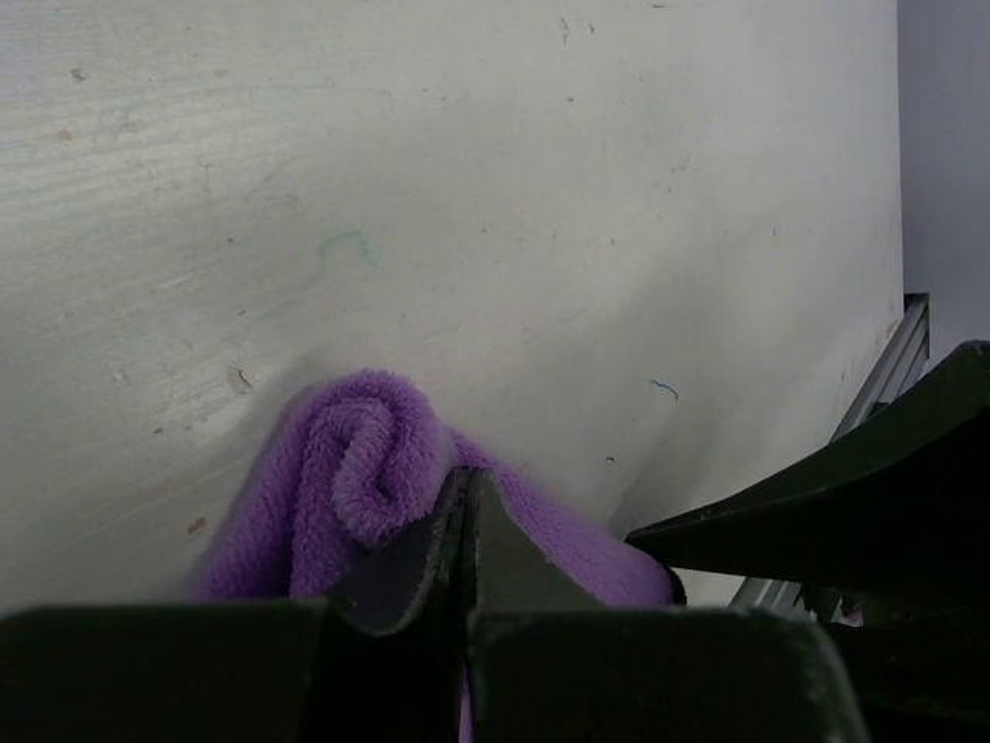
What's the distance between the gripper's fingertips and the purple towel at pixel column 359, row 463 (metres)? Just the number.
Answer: 0.034
